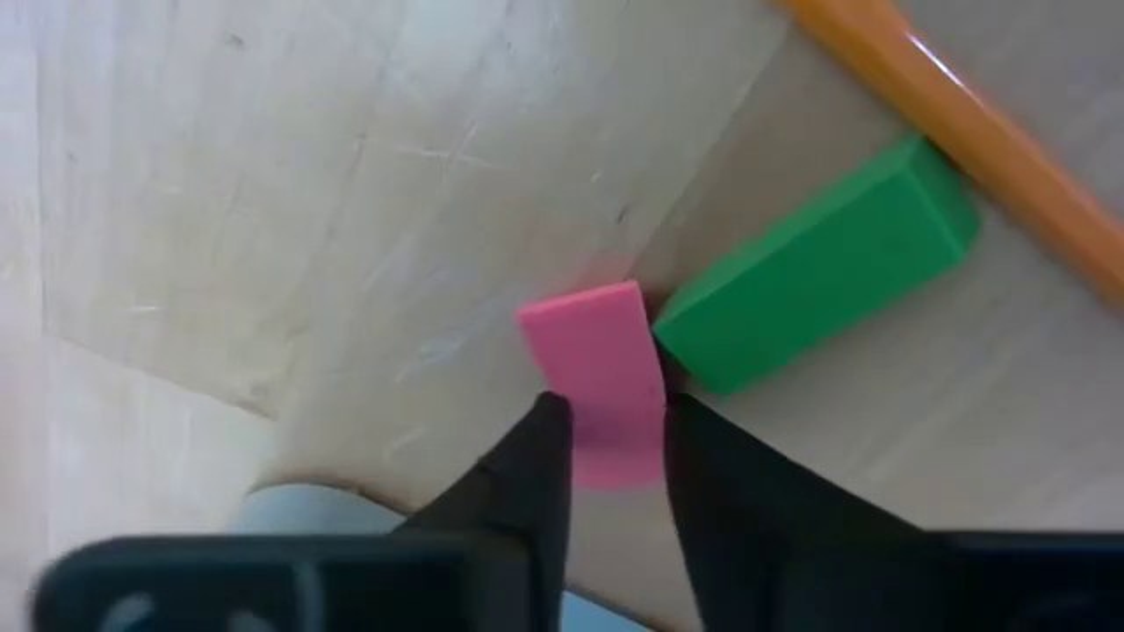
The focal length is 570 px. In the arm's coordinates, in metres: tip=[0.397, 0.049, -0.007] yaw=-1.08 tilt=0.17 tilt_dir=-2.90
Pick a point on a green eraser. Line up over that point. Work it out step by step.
Green eraser: pixel (812, 262)
Where the gripper would land: (618, 420)
Gap right in the image ≈ 0.027 m
Gap up in the image ≈ 0.037 m
Image right, in the arm's axes = (cos(yaw), sin(yaw)) = (cos(-1.08), sin(-1.08)) = (0.471, -0.882)
Image up, in the arm's axes = (-sin(yaw), cos(yaw)) = (0.882, 0.471)
Move = gap right × image right + gap up × image up = 0.027 × (0.471, -0.882) + 0.037 × (0.882, 0.471) = (0.045, -0.006) m
Target = tip + move = (0.397, 0.049) + (0.045, -0.006) = (0.442, 0.043) m
Distance to move = √(0.045² + (-0.006)²) = 0.045 m
Lined up before the move (within 0.02 m)? 0.045 ≥ 0.02, so no
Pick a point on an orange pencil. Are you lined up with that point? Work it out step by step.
Orange pencil: pixel (958, 141)
Where the gripper would land: (618, 420)
Gap right in the image ≈ 0.043 m
Gap up in the image ≈ 0.054 m
Image right, in the arm's axes = (cos(yaw), sin(yaw)) = (cos(-1.08), sin(-1.08)) = (0.471, -0.882)
Image up, in the arm's axes = (-sin(yaw), cos(yaw)) = (0.882, 0.471)
Move = gap right × image right + gap up × image up = 0.043 × (0.471, -0.882) + 0.054 × (0.882, 0.471) = (0.068, -0.012) m
Target = tip + move = (0.397, 0.049) + (0.068, -0.012) = (0.465, 0.037) m
Distance to move = √(0.068² + (-0.012)²) = 0.069 m
Lined up (within 0.02 m)? 0.069 ≥ 0.02, so no
